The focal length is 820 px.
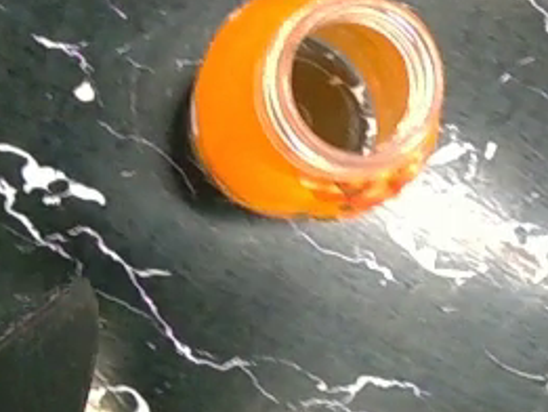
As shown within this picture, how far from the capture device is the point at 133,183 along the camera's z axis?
27.7 centimetres

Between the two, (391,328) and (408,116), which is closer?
(408,116)

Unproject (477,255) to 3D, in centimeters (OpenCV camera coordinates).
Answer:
(7.4, 1.8, 29.3)

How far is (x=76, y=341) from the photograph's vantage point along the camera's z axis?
0.455 ft

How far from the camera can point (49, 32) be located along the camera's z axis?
27.2 centimetres

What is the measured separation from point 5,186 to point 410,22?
0.499 ft

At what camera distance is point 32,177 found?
0.272 metres

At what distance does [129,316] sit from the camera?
277mm

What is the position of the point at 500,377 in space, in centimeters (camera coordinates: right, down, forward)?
(8.4, 6.3, 29.5)

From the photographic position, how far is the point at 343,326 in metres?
0.287

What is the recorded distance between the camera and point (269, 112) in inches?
6.95

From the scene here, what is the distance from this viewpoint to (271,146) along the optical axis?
0.180 meters

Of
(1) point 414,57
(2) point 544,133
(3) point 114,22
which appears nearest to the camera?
(1) point 414,57

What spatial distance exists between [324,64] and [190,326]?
0.330 feet

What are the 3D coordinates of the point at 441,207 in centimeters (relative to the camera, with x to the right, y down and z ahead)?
(6.1, 0.0, 29.1)

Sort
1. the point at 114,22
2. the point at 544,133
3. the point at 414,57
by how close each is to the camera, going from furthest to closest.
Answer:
the point at 544,133 > the point at 114,22 > the point at 414,57

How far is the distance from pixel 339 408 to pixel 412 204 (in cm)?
7.6

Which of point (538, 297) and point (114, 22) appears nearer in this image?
point (114, 22)

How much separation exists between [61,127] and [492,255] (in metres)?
0.156

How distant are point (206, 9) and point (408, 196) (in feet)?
0.310

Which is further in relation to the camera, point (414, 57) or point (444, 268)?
point (444, 268)

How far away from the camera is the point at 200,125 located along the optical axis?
0.686 ft
